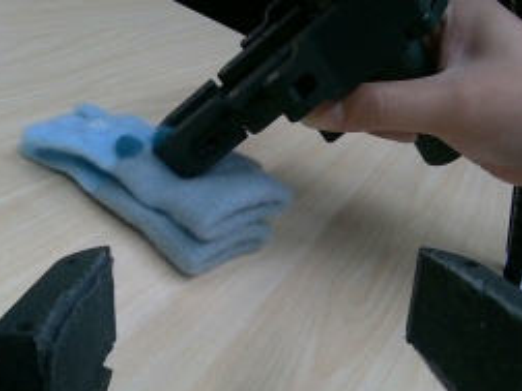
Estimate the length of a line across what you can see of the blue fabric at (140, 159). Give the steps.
Real span ≈ 12.5 cm
Opposite edges: (75, 111), (260, 247)
Span in the image = √((260 − 75)² + (247 − 111)²) = 230 px
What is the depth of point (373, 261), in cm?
25.1
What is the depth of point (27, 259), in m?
0.184
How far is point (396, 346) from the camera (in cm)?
20.6
